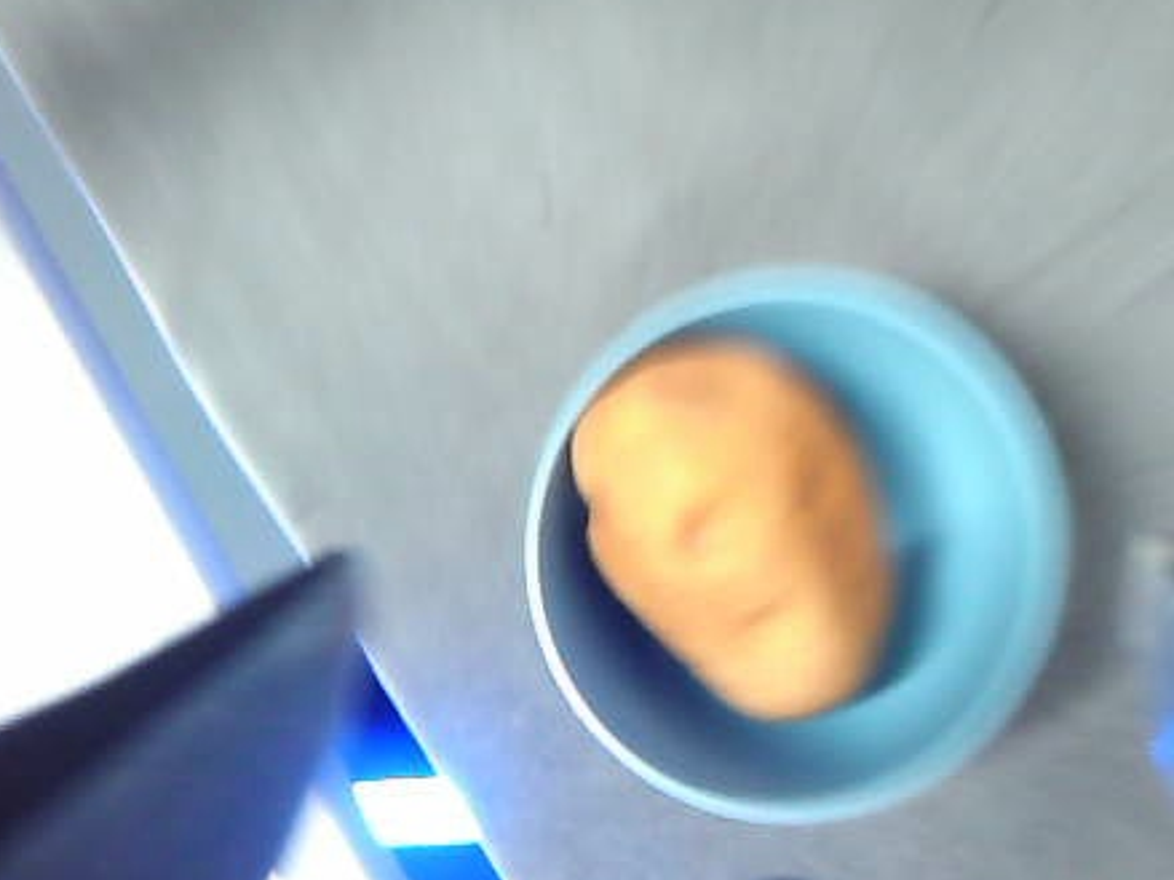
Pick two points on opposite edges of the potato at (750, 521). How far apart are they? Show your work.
Actual size ≈ 6.4 cm
Opposite edges: (640, 618), (849, 435)
Size in the image = √((849 - 640)² + (618 - 435)²) = 278 px
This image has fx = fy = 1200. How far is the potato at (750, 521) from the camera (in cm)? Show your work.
Depth = focal length × actual size / size in the image = 1200 × 6.4 / 278 = 27.6 cm
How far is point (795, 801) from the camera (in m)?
0.259
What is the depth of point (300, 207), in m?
0.360
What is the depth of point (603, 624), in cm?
29.1
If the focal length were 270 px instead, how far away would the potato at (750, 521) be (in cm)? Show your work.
Depth = focal length × actual size / size in the image = 270 × 6.4 / 278 = 6.2 cm
